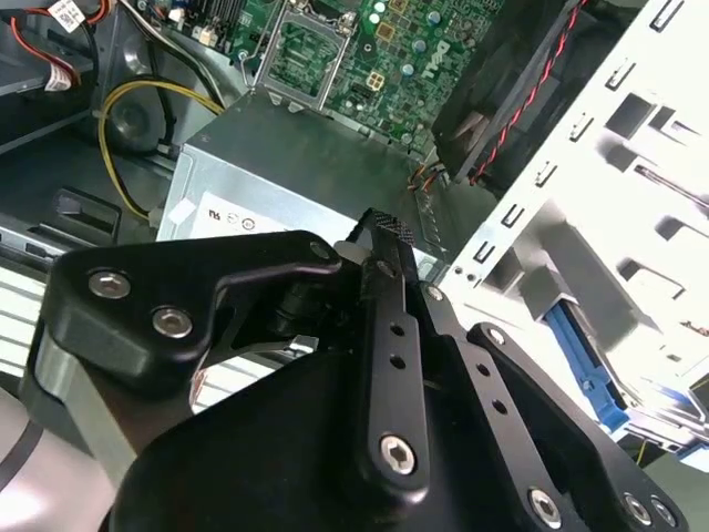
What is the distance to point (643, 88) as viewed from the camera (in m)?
0.289

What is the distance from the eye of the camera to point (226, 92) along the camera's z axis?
0.327 m

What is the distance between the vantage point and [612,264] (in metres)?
0.395

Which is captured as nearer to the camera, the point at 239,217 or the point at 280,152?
the point at 239,217

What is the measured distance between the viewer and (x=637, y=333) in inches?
10.31

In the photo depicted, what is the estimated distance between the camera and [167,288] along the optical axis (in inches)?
3.07

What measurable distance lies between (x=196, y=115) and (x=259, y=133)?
12.5 centimetres

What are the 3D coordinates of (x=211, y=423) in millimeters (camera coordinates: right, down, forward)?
(-21, 23, 64)

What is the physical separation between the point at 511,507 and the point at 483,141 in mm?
159

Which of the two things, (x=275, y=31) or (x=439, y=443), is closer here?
(x=439, y=443)

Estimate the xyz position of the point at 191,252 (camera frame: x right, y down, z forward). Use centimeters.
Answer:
(-3.3, -0.2, 9.0)

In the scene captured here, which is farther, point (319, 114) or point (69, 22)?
point (319, 114)

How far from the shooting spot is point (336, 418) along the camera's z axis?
0.075 meters

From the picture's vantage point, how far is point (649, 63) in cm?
16.0

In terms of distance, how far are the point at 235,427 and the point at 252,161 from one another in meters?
0.172

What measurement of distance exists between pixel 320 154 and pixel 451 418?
0.208 m

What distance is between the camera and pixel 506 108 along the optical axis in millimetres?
182

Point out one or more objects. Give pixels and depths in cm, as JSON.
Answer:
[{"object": "perforated wall", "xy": [654, 201], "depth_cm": 36.2}]
